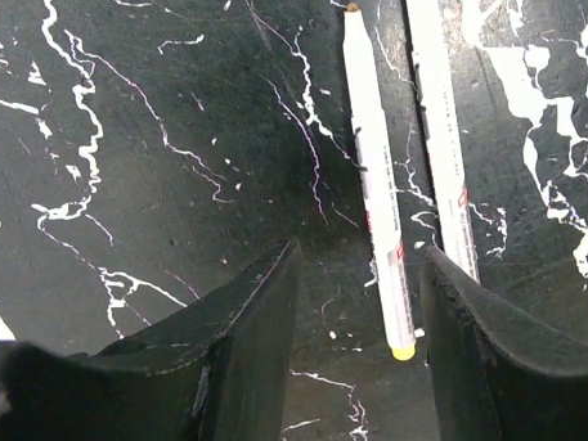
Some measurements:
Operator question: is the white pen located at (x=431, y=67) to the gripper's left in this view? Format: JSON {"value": false}
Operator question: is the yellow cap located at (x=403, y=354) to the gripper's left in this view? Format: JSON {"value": false}
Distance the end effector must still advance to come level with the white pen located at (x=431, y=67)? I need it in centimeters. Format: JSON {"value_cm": 3.5}
